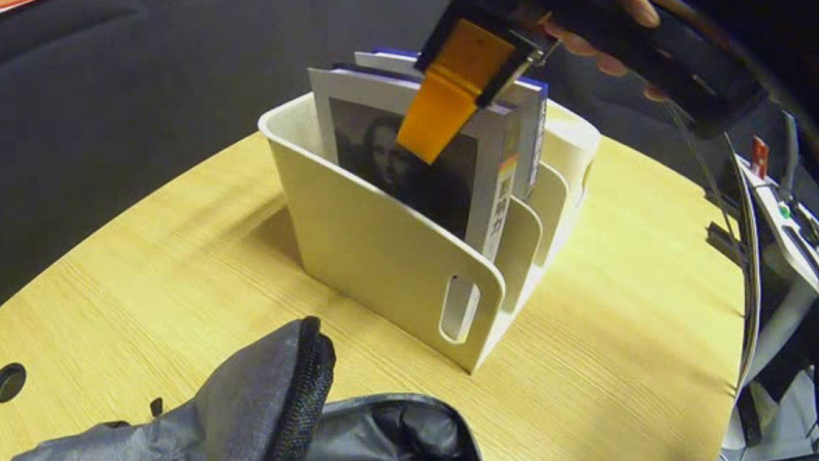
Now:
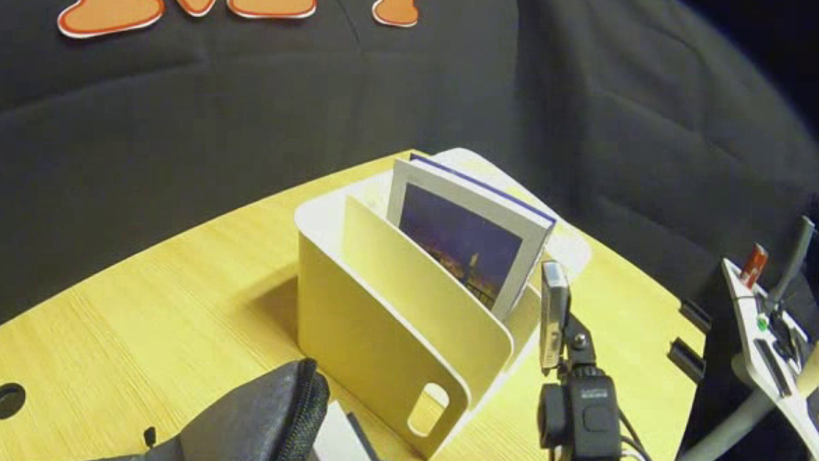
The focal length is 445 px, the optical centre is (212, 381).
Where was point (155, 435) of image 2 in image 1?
[161, 404]
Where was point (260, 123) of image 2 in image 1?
[216, 59]
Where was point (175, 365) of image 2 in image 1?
[174, 314]
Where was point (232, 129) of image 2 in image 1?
[187, 69]
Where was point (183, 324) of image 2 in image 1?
[178, 272]
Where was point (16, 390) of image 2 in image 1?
[16, 370]
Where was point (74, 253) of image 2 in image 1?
[53, 222]
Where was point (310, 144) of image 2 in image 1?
[277, 73]
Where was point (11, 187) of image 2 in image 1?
out of view
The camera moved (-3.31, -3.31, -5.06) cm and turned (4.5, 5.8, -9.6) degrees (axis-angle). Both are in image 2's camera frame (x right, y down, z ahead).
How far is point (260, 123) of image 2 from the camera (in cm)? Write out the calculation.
Match in image 1: (216, 59)
Lens distortion: too large to triangulate
Depth by eye ≈ 56.4 cm
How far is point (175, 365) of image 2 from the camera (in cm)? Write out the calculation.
Match in image 1: (174, 314)
Lens distortion: too large to triangulate
Depth by eye ≈ 52.7 cm
